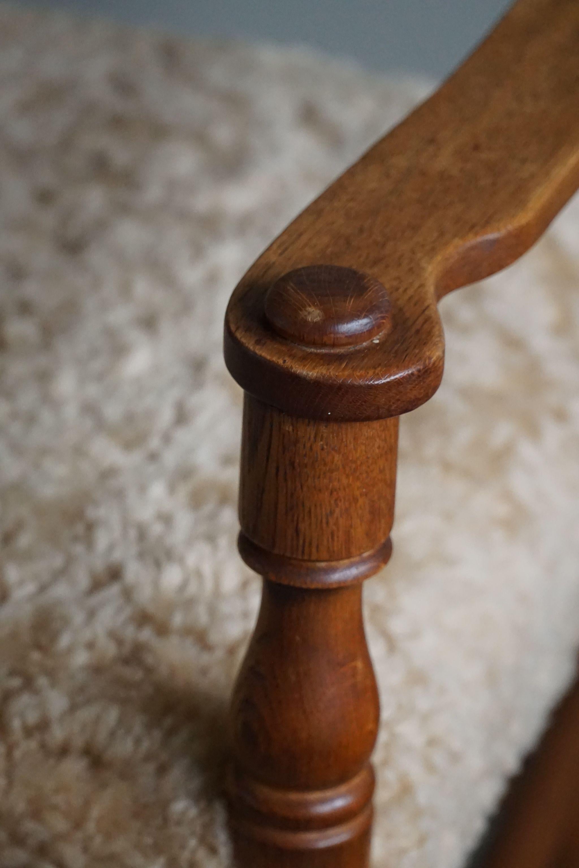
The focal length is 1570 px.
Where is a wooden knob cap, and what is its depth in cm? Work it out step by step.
Location: (328, 306)
Opposite edges: (266, 303), (390, 310)
Apparent size = sqrt((390 - 266)^2 + (310 - 303)^2) = 124 px
Real size: about 3.4 cm
Depth = focal length * real size / apparent size = 1570 * 3.4 / 124 = 43.0 cm
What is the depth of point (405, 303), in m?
0.446
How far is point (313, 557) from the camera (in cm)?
45.3
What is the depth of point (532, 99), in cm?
57.0
